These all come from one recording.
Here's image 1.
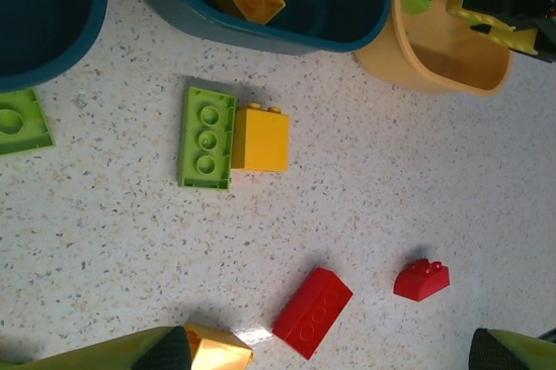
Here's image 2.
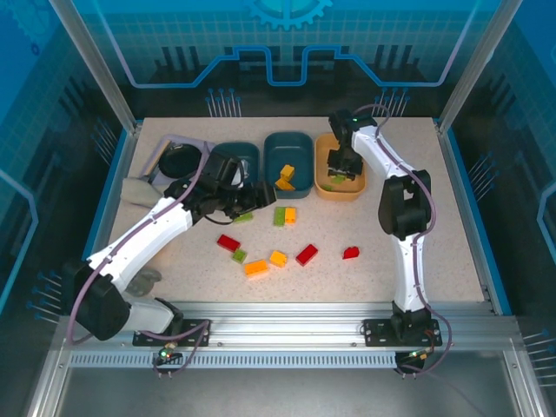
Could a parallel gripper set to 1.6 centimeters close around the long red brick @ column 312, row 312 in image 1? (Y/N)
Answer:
N
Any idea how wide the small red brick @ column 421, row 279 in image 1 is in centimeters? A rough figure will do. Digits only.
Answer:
4
